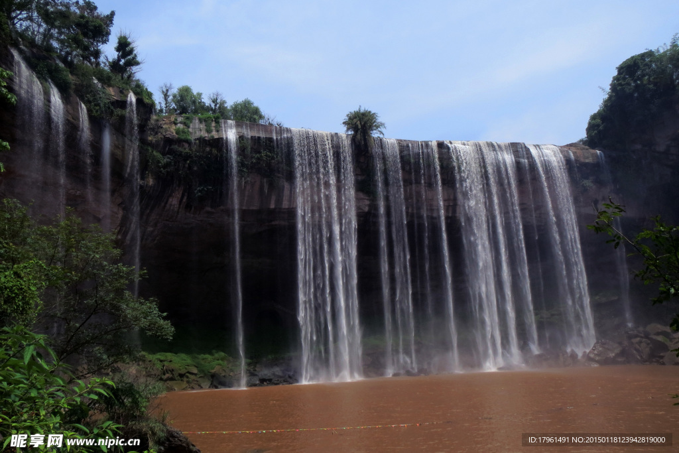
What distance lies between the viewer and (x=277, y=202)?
74.5ft

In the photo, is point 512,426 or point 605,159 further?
point 605,159

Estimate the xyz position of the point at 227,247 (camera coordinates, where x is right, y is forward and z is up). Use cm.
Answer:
(-546, 2261, -104)

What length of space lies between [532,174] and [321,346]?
16.2 meters

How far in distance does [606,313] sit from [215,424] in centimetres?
2608

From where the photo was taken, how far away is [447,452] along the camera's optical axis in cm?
757

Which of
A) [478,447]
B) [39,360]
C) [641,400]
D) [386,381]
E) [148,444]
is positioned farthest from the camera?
[386,381]

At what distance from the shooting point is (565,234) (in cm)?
2838

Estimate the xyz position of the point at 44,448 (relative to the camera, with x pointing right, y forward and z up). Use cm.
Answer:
(-171, 269, -129)

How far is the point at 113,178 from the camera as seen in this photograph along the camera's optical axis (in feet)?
63.6

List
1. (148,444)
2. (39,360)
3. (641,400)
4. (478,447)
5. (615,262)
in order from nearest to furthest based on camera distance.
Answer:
(39,360), (148,444), (478,447), (641,400), (615,262)

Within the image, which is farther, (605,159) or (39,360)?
(605,159)

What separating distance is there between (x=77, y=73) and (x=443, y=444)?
782 inches

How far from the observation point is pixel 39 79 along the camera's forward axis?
56.9ft

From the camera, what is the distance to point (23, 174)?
16172 mm

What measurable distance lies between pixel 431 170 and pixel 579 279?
11618mm

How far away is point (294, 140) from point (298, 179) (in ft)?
6.80

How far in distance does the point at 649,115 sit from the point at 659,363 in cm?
1689

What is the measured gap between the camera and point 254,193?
2242 cm

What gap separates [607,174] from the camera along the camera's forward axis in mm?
29438

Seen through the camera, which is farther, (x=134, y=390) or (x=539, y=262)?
(x=539, y=262)

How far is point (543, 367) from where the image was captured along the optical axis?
23.3m

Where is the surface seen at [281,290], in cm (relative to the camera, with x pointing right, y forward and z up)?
(-309, 2462, -339)
